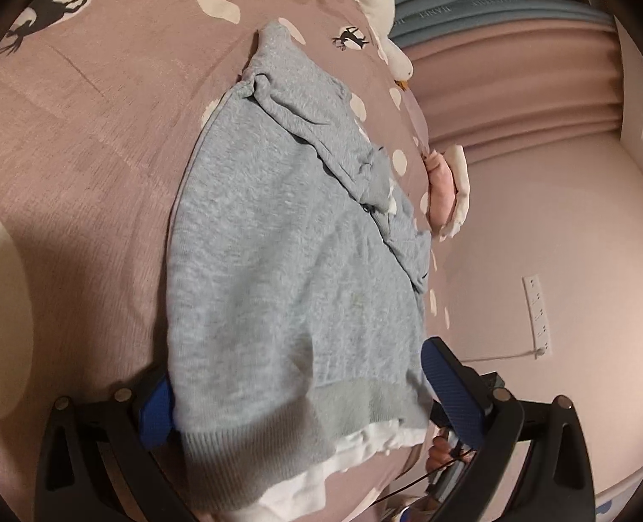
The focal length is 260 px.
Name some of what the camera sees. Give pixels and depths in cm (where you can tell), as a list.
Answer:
- mauve bedspread [83,167]
- grey sweater [290,260]: 16.7 cm
- white under-layer [298,492]

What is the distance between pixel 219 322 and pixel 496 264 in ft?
4.61

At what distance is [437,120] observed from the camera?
4.181ft

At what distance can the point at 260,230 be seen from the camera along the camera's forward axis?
15.0 centimetres

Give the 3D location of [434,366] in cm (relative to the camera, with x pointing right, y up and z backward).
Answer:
(4.7, -4.4, -9.3)

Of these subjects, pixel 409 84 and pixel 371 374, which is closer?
pixel 371 374

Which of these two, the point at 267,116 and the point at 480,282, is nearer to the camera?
the point at 267,116

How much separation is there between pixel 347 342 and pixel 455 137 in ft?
5.52

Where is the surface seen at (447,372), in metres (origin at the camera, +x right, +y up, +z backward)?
(0.048, -0.042, -0.082)

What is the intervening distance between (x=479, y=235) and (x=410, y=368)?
125.0cm

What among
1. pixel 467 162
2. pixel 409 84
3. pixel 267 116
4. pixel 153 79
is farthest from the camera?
pixel 467 162

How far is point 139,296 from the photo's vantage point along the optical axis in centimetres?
8.5

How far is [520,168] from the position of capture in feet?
4.12

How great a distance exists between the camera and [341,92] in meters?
0.35

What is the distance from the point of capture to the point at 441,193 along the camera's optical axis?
2.259 ft

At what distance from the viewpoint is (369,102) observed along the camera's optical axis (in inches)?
18.72

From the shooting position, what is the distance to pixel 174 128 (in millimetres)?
112

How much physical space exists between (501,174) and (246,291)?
1825 mm
